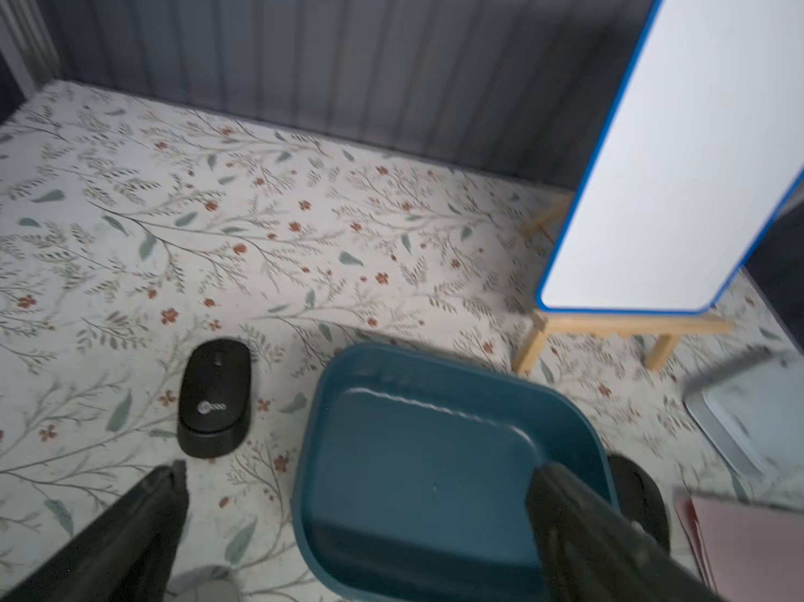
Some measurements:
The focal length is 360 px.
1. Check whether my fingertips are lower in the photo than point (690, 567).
no
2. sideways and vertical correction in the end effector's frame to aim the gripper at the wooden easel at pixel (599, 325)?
right by 24.1 cm, down by 11.2 cm
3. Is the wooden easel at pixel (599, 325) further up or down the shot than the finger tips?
up
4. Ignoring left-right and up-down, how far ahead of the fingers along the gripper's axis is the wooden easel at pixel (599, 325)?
23.4 cm
